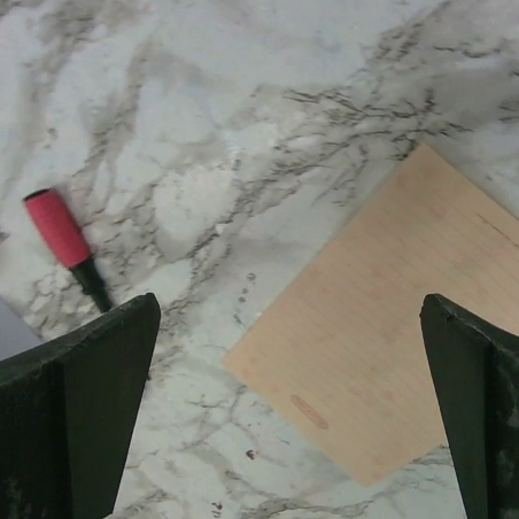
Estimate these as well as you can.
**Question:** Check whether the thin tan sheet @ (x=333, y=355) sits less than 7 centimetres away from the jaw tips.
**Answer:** no

